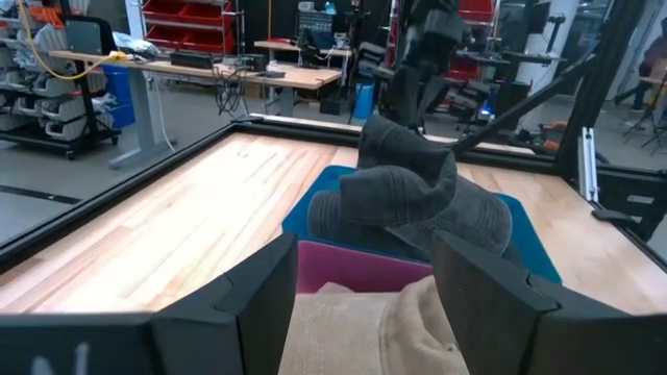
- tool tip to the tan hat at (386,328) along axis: 0.09 m
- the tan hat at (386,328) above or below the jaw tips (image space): below
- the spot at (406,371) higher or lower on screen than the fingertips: lower
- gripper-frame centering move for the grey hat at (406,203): right 0.06 m and down 0.08 m
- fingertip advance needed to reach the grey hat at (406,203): 0.23 m
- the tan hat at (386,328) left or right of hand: right
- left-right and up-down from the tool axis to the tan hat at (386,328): right 0.02 m and down 0.11 m
